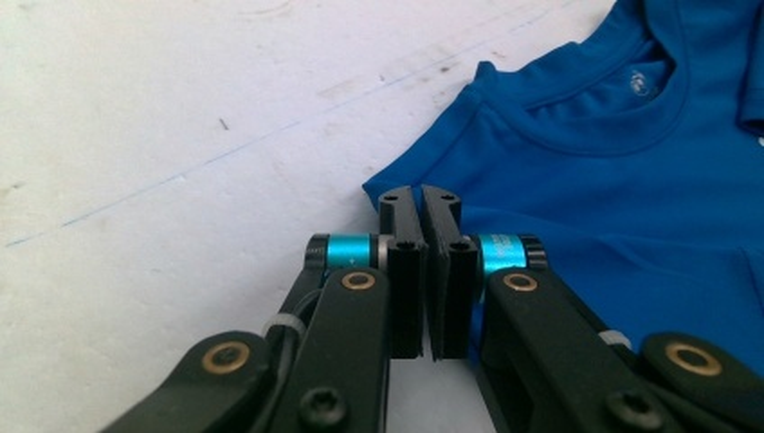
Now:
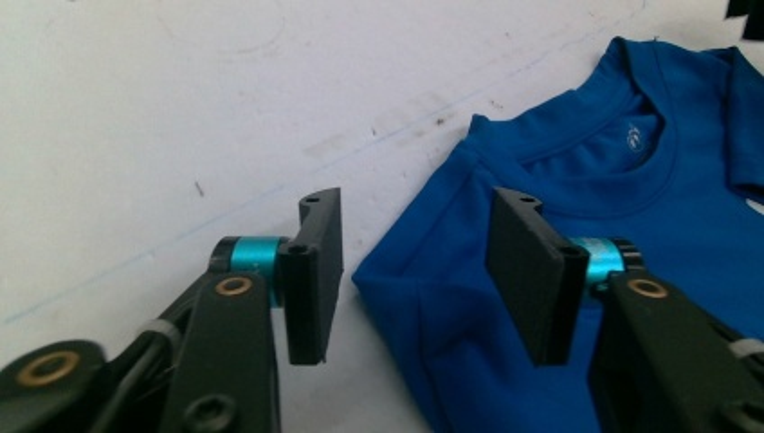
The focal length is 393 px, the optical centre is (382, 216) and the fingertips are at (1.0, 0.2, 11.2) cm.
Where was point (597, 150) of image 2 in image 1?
[601, 96]
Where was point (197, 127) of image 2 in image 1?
[220, 74]
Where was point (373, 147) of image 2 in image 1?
[382, 90]
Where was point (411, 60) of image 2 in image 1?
[416, 18]
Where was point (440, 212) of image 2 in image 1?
[448, 145]
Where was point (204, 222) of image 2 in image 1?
[229, 151]
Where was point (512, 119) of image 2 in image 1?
[516, 70]
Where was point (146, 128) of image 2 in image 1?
[176, 75]
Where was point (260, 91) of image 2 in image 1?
[276, 44]
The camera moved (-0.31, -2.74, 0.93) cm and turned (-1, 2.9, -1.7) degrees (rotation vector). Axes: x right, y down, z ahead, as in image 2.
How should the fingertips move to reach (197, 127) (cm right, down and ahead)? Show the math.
Match in image 1: (220, 74)
Lens distortion: small
Corrected for the turn = (220, 74) rotated by (1, -2.9, 1.7) degrees = (200, 58)
Disparity in y = 58 - 127 = -69 px
Pixels from centre = 58 - 216 = -158 px
Depth = (focal length * move down - pixels from centre * move ahead) / disparity = (393 * (-2.74) - (-158) * 0.93) / (-69) = (-1076.82 - (-146.94)) / (-69) = -929.88 / (-69) = 13.5 cm
Right of the camera = (x - centre x) * depth / focal length = (197 - 382) * 13.5 / 393 = -6.4 cm
Down from the camera = (y - centre y) * depth / focal length = (127 - 216) * 13.5 / 393 = -3.1 cm
Offset = (right, down, depth) - fingertips = (-6.4, -3.1, 13.5) - (1.0, 0.2, 11.2) = (-7.4, -3.3, 2.3) cm
Would closing now pinch that exact spot? no
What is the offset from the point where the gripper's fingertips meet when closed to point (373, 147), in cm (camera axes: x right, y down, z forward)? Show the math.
Match in image 1: (382, 90)
Lens distortion: small
Corrected for the turn = (382, 90) rotated by (1, -2.9, 1.7) degrees = (366, 82)
Disparity in y = 82 - 147 = -65 px
Pixels from centre = 82 - 216 = -134 px
Depth = (focal length * move down - pixels from centre * move ahead) / disparity = (393 * (-2.74) - (-134) * 0.93) / (-65) = (-1076.82 - (-124.62)) / (-65) = -952.2 / (-65) = 14.6 cm
Right of the camera = (x - centre x) * depth / focal length = (373 - 382) * 14.6 / 393 = -0.3 cm
Down from the camera = (y - centre y) * depth / focal length = (147 - 216) * 14.6 / 393 = -2.6 cm
Offset = (right, down, depth) - fingertips = (-0.3, -2.6, 14.6) - (1.0, 0.2, 11.2) = (-1.3, -2.8, 3.4) cm
Would closing now pinch that exact spot? no
